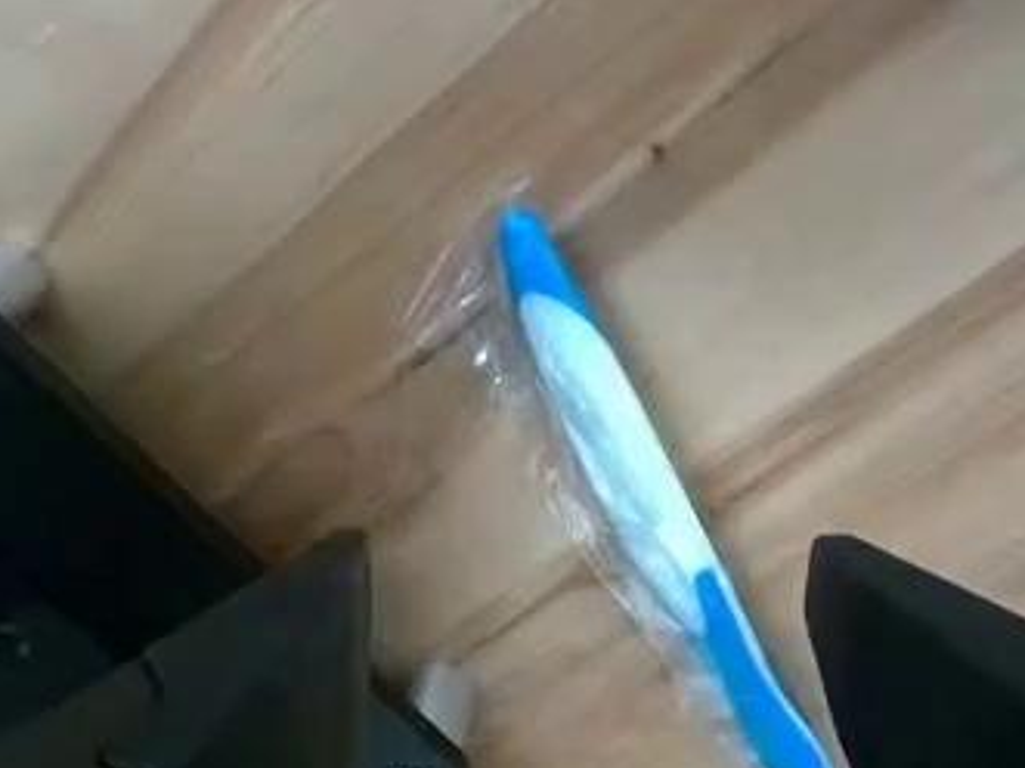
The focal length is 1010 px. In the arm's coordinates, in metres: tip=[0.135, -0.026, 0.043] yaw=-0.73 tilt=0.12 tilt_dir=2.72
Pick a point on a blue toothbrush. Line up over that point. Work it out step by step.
Blue toothbrush: pixel (586, 385)
Where the gripper would land: (598, 428)
Gap right in the picture ≈ -0.002 m
Gap up in the picture ≈ 0.006 m
Picture right, in the arm's axes = (cos(yaw), sin(yaw)) = (cos(-0.73), sin(-0.73)) = (0.745, -0.667)
Picture up, in the arm's axes = (-sin(yaw), cos(yaw)) = (0.667, 0.745)
Move = gap right · picture right + gap up · picture up = -0.002 · (0.745, -0.667) + 0.006 · (0.667, 0.745) = (0.003, 0.006) m
New position = tip + move = (0.135, -0.026) + (0.003, 0.006) = (0.138, -0.020) m
Distance to move = √(0.003² + 0.006²) = 0.007 m
Lined up before the move (within 0.02 m)? 0.007 < 0.02, so yes
